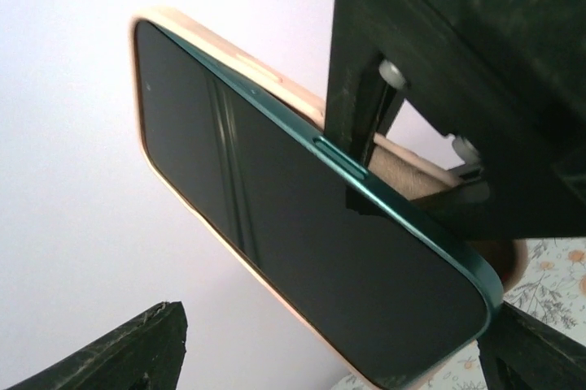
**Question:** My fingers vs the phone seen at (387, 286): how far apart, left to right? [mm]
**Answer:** right by 15 mm

